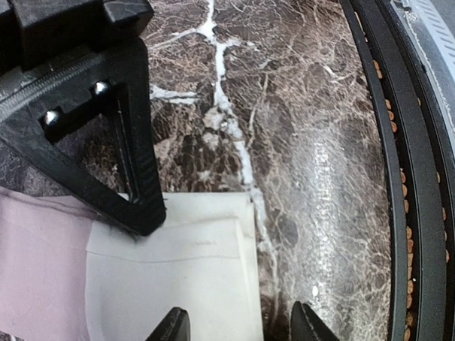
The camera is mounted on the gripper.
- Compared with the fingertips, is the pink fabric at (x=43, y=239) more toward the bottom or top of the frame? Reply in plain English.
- The pink fabric at (x=43, y=239) is closer to the top edge than the fingertips.
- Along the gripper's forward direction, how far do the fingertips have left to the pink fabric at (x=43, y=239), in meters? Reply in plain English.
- Projected onto the approach axis, the distance from the fingertips to the pink fabric at (x=43, y=239) comes to 0.028 m.
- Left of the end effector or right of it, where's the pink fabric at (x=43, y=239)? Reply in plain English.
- With respect to the fingers, the pink fabric at (x=43, y=239) is located on the left.
